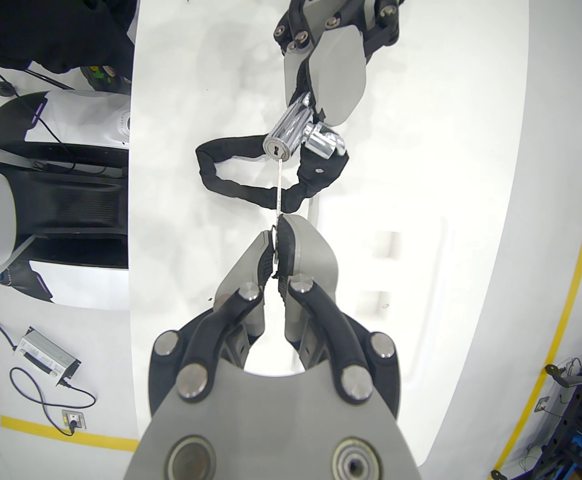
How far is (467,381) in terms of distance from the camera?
1178 millimetres

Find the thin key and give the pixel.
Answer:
[279,181]

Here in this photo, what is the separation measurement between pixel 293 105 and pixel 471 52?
1.238ft

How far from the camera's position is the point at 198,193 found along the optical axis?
31.7 cm

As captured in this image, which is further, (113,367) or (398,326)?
(113,367)

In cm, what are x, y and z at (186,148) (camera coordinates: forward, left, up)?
(30.7, 13.5, 11.8)

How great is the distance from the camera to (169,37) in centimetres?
28.2

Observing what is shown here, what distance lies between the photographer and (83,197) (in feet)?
1.928

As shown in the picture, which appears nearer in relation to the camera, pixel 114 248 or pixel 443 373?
pixel 443 373

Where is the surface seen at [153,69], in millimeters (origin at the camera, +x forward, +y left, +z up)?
(288, 177, 225)

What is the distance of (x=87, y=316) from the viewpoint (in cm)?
91.8

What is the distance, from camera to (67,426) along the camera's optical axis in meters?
0.977

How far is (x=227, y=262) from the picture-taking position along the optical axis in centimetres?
33.4

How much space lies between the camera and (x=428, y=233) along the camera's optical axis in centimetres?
30.0

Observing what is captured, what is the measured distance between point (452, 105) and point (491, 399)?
1.918 metres

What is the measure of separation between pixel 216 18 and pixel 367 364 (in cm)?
41.1

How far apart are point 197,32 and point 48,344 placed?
4.506 ft

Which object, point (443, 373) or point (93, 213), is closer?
point (443, 373)
